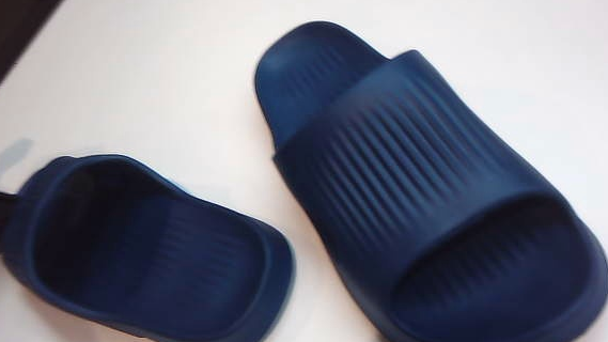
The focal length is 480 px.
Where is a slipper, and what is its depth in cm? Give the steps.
Pixel: (463, 254)
Edge pixels: (341, 275), (487, 128)
Apparent size = sqrt((487 - 341)^2 + (275 - 128)^2) = 207 px
Actual size ≈ 10.2 cm
Distance from the camera = focal length * actual size / apparent size = 480 * 10.2 / 207 = 23.7 cm
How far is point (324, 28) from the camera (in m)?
0.363
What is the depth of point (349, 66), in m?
0.335
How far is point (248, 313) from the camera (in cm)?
27.4
